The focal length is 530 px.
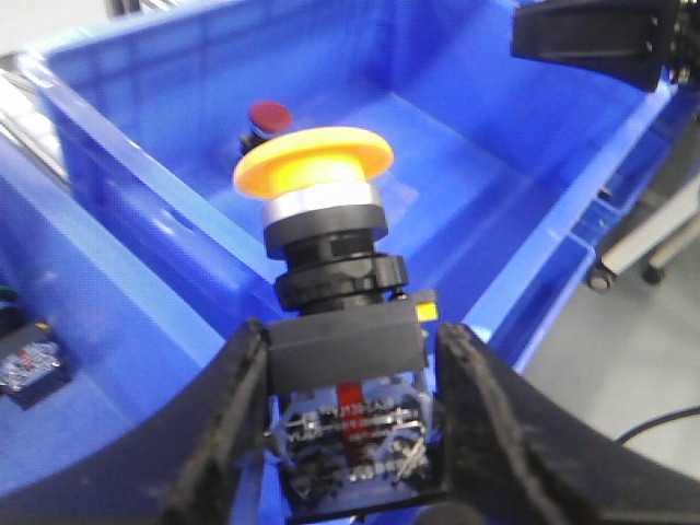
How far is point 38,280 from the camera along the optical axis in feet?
1.063

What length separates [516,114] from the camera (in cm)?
58.9

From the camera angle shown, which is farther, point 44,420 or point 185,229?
point 44,420

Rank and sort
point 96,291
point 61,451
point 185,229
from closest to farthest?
point 96,291 → point 185,229 → point 61,451

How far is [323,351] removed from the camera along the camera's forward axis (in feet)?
0.347

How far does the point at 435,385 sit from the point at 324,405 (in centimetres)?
2.5

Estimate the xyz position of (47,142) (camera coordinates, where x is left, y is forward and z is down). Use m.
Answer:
(0.289, 0.516, -0.091)

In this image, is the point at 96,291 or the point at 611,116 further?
the point at 611,116

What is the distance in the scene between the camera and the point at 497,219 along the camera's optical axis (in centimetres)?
56.7

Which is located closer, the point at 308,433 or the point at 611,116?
the point at 308,433

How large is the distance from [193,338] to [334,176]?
0.474 feet

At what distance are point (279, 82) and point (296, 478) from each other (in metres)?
0.493

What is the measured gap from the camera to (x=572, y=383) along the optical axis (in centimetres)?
140.4

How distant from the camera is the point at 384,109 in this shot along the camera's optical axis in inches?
25.69

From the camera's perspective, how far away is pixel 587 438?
0.231 ft

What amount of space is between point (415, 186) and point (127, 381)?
0.355m

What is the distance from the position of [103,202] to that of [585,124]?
454 mm

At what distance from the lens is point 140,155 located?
29.3cm

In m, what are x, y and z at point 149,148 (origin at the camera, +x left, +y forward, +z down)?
(0.171, 0.456, -0.076)

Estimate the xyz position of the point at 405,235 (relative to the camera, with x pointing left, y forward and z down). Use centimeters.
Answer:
(-5.3, 52.6, -0.2)

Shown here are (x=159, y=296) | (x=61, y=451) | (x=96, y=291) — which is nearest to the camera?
(x=159, y=296)

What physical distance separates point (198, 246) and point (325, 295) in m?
0.189

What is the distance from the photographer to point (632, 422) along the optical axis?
1.353m
